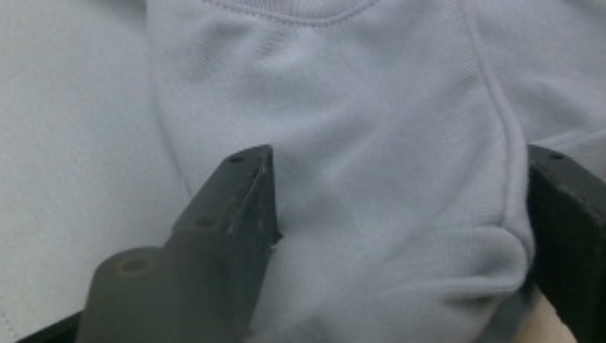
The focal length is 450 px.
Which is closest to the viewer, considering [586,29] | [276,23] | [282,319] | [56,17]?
[282,319]

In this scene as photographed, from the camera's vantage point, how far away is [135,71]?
5.31 inches

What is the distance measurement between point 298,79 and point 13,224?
0.274 feet

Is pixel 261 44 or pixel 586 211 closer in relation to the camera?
pixel 586 211

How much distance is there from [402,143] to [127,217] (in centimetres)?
7.4

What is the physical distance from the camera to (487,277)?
0.259 feet

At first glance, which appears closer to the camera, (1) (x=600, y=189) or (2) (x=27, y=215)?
(1) (x=600, y=189)

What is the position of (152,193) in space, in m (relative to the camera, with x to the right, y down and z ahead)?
(-0.037, 0.005, 0.116)

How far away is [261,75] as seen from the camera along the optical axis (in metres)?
0.123

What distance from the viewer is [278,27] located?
0.439 feet

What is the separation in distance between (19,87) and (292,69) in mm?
89

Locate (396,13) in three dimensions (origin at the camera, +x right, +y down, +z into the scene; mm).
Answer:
(26, -44, 122)

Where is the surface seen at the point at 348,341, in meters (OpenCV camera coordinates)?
(0.008, 0.030, 0.080)

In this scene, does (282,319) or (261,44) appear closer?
(282,319)

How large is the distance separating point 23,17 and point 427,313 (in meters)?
0.163

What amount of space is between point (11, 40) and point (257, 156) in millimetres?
117

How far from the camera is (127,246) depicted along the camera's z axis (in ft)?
0.371

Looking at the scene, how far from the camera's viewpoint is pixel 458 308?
0.077 meters

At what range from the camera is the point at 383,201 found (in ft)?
0.307

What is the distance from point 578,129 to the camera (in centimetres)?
9.6

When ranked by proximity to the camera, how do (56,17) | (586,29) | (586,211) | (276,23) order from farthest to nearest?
(56,17) > (276,23) > (586,29) > (586,211)

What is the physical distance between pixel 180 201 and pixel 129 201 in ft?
0.091

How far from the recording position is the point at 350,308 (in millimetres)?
82
